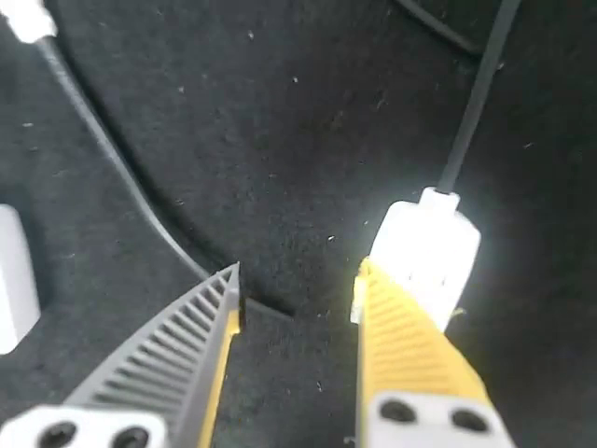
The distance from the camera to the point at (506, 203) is 6 inches.
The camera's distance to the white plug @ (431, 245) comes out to 6 inches.
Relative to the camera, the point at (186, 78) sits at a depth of 5 inches.
